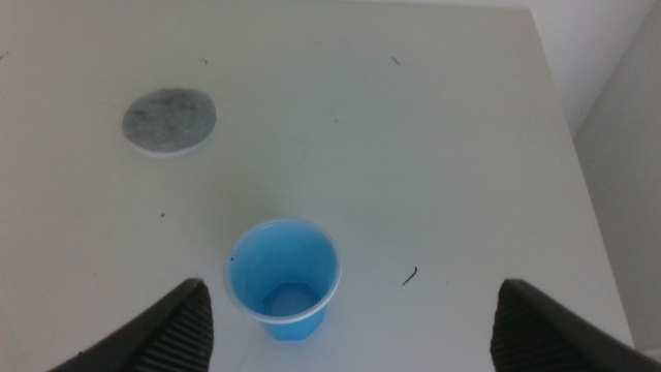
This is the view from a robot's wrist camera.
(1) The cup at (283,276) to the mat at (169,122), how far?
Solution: 20.7 centimetres.
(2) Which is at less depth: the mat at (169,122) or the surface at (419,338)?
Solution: The surface at (419,338).
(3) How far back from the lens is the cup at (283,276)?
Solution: 34.5 centimetres.
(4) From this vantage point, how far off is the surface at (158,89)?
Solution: 48.9 centimetres.
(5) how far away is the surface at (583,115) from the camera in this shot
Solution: 71.9 centimetres.
